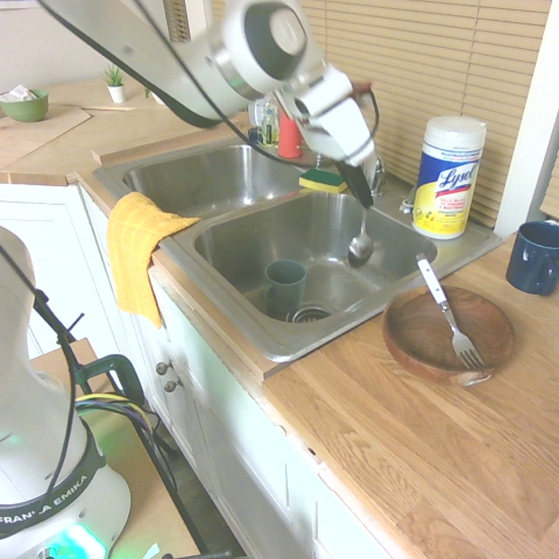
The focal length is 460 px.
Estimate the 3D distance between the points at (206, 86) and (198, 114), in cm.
4.0
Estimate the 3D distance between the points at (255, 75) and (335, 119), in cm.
11.4
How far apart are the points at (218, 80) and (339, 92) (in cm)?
14.7
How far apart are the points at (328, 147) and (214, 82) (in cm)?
18.9
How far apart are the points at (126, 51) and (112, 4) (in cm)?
5.8
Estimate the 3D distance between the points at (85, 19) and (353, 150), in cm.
31.4
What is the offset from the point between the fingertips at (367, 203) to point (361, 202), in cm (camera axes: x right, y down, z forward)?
-1.1, 0.1, -1.4
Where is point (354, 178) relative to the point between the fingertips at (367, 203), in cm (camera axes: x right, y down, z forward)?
-2.4, -3.0, -3.9
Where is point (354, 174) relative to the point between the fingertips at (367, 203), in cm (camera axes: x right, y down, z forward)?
-2.4, -3.6, -4.3
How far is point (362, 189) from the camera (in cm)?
69.9
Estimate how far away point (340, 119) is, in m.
0.567
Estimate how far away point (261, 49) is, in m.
0.483
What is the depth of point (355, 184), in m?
0.690
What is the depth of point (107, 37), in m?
0.442
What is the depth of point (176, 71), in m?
0.521
